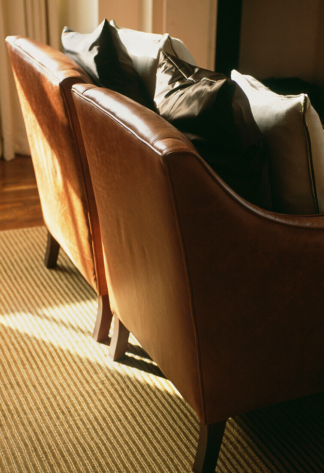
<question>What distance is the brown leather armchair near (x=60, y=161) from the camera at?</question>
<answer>The distance between the camera and the brown leather armchair near (x=60, y=161) comes out to 2.29 m.</answer>
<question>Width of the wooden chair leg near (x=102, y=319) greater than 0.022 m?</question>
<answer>Yes.</answer>
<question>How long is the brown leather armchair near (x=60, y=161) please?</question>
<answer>The maximum extent of the brown leather armchair near (x=60, y=161) is roughly 0.89 m.</answer>
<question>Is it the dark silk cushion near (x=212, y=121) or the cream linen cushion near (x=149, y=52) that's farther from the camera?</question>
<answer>Of the dark silk cushion near (x=212, y=121) and the cream linen cushion near (x=149, y=52), the one farther from the camera is the cream linen cushion.</answer>
